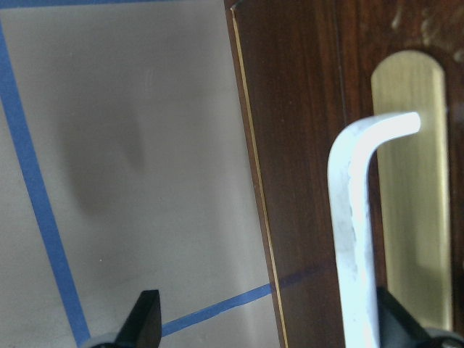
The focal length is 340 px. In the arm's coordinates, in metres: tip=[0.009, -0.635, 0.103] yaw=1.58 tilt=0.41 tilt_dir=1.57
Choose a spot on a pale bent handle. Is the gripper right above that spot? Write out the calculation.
Pale bent handle: pixel (352, 218)
Where the gripper would land: (195, 235)
Error right in the image ~ 0.010 m
Error up in the image ~ 0.047 m
Image right, in the arm's axes = (cos(yaw), sin(yaw)) = (cos(1.58), sin(1.58)) = (-0.009, 1.000)
Image up, in the arm's axes = (-sin(yaw), cos(yaw)) = (-1.000, -0.009)
Move = error right * image right + error up * image up = 0.010 * (-0.009, 1.000) + 0.047 * (-1.000, -0.009) = (-0.047, 0.010) m
New position = tip + move = (0.009, -0.635) + (-0.047, 0.010) = (-0.038, -0.625) m
Distance to move = sqrt((-0.047)**2 + 0.010**2) = 0.048 m
Lined up (within 0.02 m)? 0.048 >= 0.02, so no
